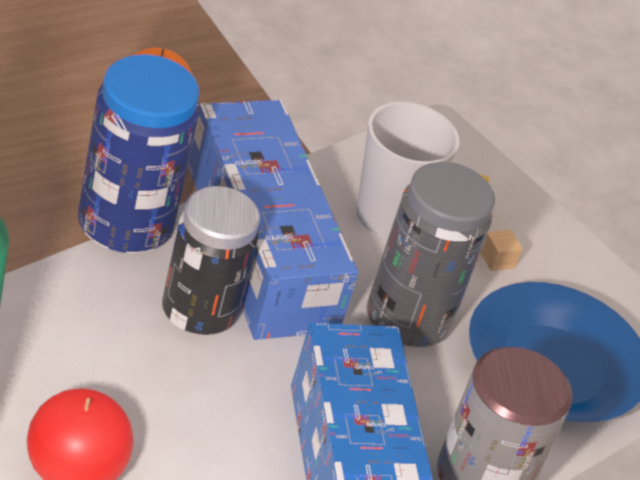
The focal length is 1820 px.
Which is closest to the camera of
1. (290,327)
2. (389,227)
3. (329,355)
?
(329,355)

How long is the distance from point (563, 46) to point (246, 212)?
1.738 m

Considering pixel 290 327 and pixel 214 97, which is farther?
pixel 214 97

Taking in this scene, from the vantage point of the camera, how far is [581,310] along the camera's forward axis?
150.9 centimetres

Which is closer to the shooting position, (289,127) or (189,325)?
(189,325)

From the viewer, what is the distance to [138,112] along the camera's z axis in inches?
53.64

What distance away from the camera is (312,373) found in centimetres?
133.4

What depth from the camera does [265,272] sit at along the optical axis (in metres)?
1.388

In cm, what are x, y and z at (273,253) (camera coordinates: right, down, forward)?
(-3.6, 1.0, 140.0)

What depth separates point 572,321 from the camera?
59.29 inches

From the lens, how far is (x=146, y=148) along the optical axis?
138.1 centimetres

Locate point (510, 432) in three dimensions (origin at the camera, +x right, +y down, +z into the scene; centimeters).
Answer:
(13.4, 13.6, 128.4)

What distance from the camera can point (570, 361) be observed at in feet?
4.850

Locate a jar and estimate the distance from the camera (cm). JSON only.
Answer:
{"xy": [138, 153], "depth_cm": 138.5}

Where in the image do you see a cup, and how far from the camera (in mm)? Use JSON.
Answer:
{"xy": [393, 171], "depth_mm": 1485}

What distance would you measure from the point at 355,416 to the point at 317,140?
1440mm

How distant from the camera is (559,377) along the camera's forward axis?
131.1 cm

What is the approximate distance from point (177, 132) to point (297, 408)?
8.98 inches

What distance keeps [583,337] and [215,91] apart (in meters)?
0.402
